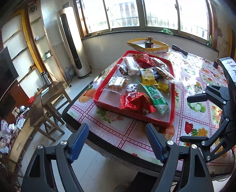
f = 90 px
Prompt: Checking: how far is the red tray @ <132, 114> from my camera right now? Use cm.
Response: 20.0 centimetres

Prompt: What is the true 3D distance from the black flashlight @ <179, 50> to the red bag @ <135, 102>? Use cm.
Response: 73.1 centimetres

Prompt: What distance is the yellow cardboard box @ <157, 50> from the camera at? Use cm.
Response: 42.7 centimetres

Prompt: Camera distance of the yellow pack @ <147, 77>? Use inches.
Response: 9.9 inches

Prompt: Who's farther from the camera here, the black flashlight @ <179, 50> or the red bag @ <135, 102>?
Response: The black flashlight

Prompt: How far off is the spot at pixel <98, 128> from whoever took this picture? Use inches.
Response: 8.4 inches

